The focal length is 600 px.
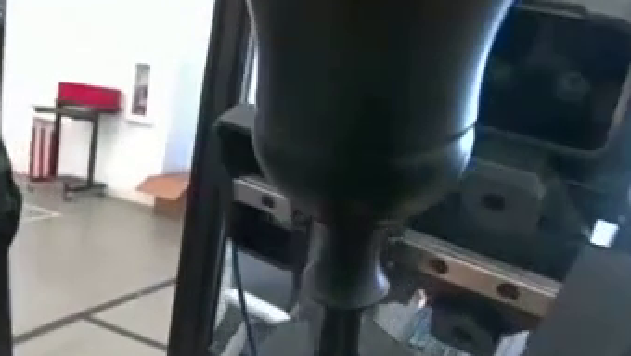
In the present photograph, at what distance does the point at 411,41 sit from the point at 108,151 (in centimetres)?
580.9

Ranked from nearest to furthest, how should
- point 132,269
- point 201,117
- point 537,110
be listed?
point 537,110
point 201,117
point 132,269

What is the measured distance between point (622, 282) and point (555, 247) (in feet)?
0.093

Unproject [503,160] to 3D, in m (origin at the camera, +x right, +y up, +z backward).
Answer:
(0.051, 0.004, -0.169)

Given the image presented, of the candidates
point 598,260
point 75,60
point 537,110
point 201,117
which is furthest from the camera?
point 75,60

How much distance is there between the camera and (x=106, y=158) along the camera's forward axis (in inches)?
217.99

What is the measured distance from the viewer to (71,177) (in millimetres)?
5533

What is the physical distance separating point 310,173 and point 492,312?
117 mm

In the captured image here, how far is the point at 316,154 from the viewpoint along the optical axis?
0.079 m

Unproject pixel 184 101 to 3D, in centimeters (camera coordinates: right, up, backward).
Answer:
(-121.4, 70.3, -553.6)

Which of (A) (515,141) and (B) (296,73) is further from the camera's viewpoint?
(A) (515,141)

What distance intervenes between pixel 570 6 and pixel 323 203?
0.096m

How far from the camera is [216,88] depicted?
520mm

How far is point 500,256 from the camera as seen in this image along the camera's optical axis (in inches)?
6.92

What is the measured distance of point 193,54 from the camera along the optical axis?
550.2 centimetres

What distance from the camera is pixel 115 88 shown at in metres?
5.503

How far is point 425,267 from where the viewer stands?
179 mm

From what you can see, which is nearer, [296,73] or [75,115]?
[296,73]

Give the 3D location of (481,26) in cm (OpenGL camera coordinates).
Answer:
(2.0, 1.8, -7.5)

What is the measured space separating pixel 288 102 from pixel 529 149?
112mm

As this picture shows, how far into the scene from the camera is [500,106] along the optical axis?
17.2 centimetres

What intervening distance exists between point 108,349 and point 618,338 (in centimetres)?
294.3
